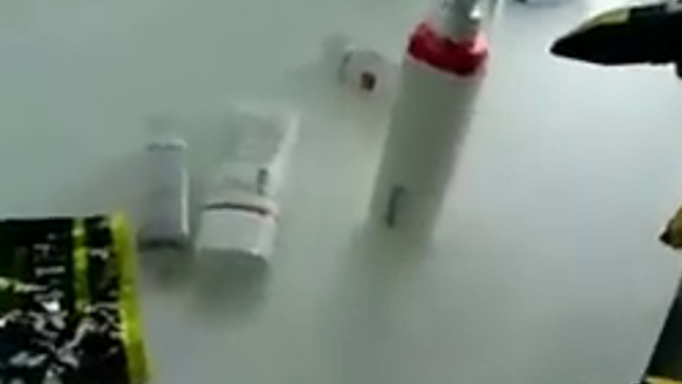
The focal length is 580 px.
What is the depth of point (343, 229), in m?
0.352
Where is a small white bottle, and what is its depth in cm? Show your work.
Position in the image: (442, 75)
Edges: (399, 93), (473, 115)
Span in the image = √((473 - 399)² + (115 - 93)²) = 77 px
Real span ≈ 4.0 cm
Depth = focal length × real span / span in the image = 580 × 4.0 / 77 = 30.1 cm
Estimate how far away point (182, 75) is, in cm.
49.6
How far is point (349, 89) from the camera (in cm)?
50.9
